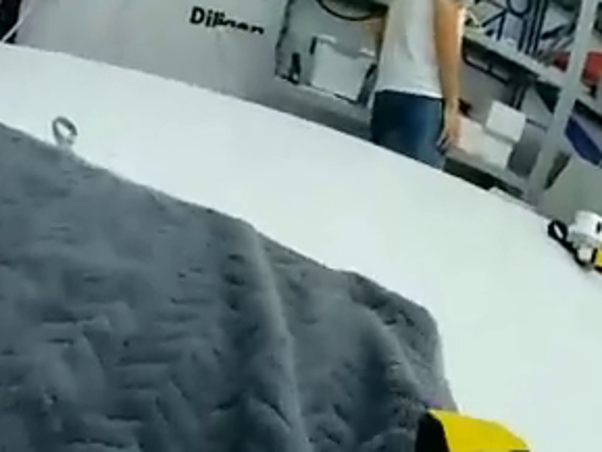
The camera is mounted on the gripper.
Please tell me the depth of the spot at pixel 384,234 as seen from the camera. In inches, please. 18.4 inches.
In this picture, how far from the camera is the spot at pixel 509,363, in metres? 0.319 metres.
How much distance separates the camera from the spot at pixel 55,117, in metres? 0.459 metres.
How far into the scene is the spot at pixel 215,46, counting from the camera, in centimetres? 241.4 centimetres.
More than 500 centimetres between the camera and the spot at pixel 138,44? No.
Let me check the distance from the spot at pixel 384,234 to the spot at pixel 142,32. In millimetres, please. 2413 millimetres.
